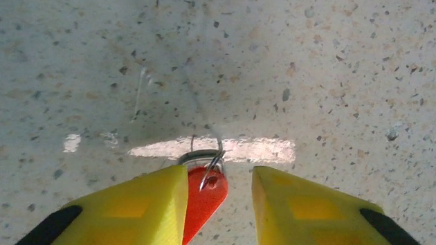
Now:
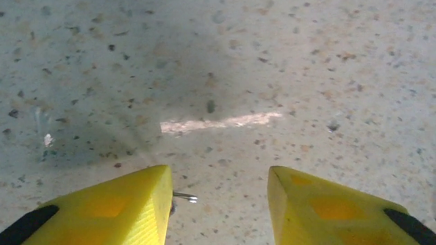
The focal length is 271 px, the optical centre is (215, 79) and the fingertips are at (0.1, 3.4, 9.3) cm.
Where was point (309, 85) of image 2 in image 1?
[375, 90]
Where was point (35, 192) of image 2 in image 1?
[120, 147]
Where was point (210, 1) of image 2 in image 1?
out of view
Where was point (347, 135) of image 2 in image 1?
[402, 148]
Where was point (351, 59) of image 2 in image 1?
[418, 72]
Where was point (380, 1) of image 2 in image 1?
out of view
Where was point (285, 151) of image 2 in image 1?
[342, 152]
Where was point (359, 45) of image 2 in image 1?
[427, 59]
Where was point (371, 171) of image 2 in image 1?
[421, 192]
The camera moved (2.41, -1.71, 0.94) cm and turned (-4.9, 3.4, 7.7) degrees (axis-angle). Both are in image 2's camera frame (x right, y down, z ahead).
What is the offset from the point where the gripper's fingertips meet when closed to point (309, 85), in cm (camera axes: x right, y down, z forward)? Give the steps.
In image 1: (375, 90)
Lens distortion: small
Without the rotation = (375, 90) rotated by (4.9, -3.4, -7.7) degrees = (353, 47)
Shift in x = 353 - 309 = 44 px
Pixels from centre = 353 - 215 = 138 px
Depth = (focal length × move right - pixels from centre × move ahead) / shift = (271 × 2.41 - 138 × 0.94) / 44 = (653.11 - 129.72) / 44 = 523.39 / 44 = 11.9 cm
Right of the camera = (x - centre x) × depth / focal length = (309 - 215) × 11.9 / 271 = 4.1 cm
Down from the camera = (y - centre y) × depth / focal length = (85 - 79) × 11.9 / 271 = 0.3 cm
Offset = (right, down, depth) - fingertips = (4.1, 0.3, 11.9) - (0.1, 3.4, 9.3) = (4.0, -3.1, 2.6) cm
Would closing now pinch that exact spot? no
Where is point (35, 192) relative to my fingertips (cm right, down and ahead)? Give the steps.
In image 1: (120, 147)
Lens distortion: small
Without the rotation = (120, 147) rotated by (4.9, -3.4, -7.7) degrees = (112, 137)
Shift in x = 112 - 35 = 77 px
Pixels from centre = 112 - 215 = -103 px
Depth = (focal length × move right - pixels from centre × move ahead) / shift = (271 × 2.41 - (-103) × 0.94) / 77 = (653.11 - (-96.82)) / 77 = 749.93 / 77 = 9.7 cm
Right of the camera = (x - centre x) × depth / focal length = (35 - 215) × 9.7 / 271 = -6.4 cm
Down from the camera = (y - centre y) × depth / focal length = (192 - 79) × 9.7 / 271 = 4.0 cm
Offset = (right, down, depth) - fingertips = (-6.4, 4.0, 9.7) - (0.1, 3.4, 9.3) = (-6.5, 0.6, 0.4) cm
Would closing now pinch that exact spot? no
